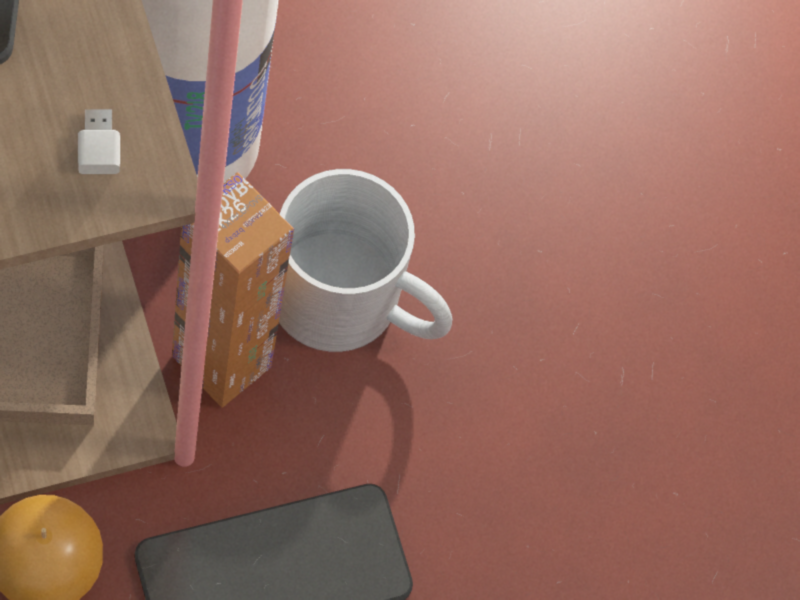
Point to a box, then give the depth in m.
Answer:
(238, 290), 1.352 m

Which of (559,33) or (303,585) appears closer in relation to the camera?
(303,585)

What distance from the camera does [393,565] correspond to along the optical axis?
1.47 meters

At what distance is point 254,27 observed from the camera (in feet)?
4.54

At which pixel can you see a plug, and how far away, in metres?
(98, 144), 1.187 metres

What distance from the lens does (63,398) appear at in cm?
148.3

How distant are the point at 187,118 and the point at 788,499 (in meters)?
0.41

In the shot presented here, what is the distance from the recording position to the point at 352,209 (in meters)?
1.52

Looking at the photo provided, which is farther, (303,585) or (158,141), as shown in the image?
(303,585)

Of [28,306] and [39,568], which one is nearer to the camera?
[39,568]

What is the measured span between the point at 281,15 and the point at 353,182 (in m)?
0.17

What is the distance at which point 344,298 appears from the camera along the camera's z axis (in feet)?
4.78

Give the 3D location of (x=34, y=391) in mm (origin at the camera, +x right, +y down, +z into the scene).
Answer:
(-207, 52, 1483)

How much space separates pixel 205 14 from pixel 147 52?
0.432 feet

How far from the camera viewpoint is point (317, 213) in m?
1.52

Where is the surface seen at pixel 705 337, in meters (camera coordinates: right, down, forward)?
(0.181, 0.022, 1.556)

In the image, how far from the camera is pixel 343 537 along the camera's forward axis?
1.47 meters

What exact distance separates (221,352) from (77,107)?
265 mm

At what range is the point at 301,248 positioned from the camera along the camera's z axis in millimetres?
1546
